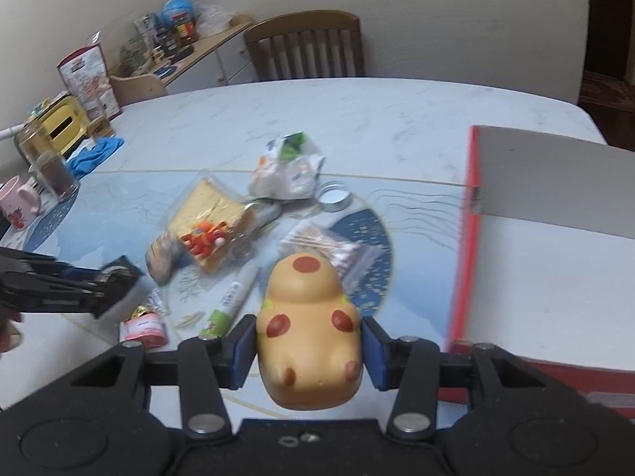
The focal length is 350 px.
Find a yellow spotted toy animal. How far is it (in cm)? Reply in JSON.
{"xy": [311, 334], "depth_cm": 12.0}
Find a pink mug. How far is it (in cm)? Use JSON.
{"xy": [19, 201], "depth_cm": 53.6}
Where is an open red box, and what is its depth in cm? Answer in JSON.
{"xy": [567, 289], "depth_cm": 25.7}
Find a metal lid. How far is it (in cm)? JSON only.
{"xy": [335, 196], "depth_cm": 38.9}
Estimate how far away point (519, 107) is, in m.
0.462
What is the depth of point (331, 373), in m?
0.113
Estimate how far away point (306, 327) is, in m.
0.122
